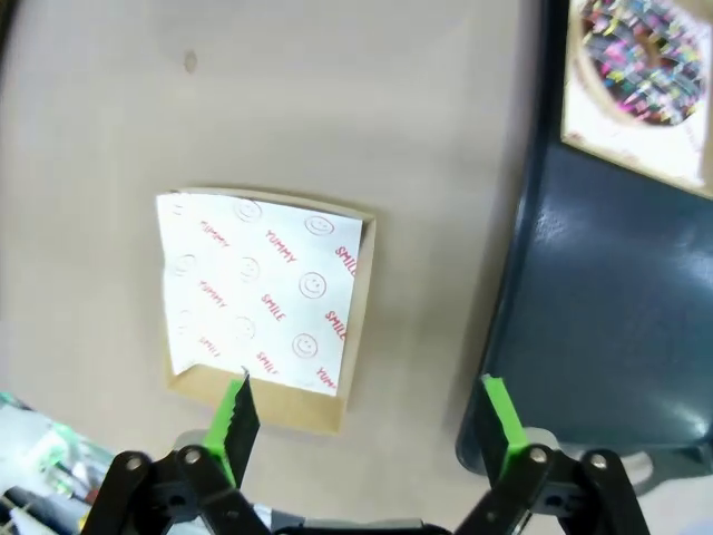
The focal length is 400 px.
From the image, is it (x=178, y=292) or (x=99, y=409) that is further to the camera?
(x=99, y=409)

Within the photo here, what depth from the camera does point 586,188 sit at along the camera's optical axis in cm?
21.9

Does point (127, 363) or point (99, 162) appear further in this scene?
point (127, 363)

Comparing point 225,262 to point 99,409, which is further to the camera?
point 99,409

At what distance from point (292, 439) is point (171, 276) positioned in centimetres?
15.2

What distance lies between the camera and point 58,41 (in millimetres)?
241

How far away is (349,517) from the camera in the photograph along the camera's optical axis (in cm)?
30.7

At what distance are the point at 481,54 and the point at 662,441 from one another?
0.33m

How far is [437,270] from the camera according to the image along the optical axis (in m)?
0.25

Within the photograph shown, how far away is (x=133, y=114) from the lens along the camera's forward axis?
24.9 centimetres

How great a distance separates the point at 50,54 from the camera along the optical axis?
0.24 meters

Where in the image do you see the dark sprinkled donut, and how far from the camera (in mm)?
(641, 50), 160 mm

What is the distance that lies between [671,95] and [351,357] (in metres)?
0.26

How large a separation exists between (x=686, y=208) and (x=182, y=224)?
1.105ft

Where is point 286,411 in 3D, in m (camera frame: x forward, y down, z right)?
(0.264, 0.092, -0.048)

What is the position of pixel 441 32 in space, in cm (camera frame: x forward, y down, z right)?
(21.4, -15.0, 5.2)

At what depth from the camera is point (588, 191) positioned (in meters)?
0.22

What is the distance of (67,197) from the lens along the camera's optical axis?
0.887ft
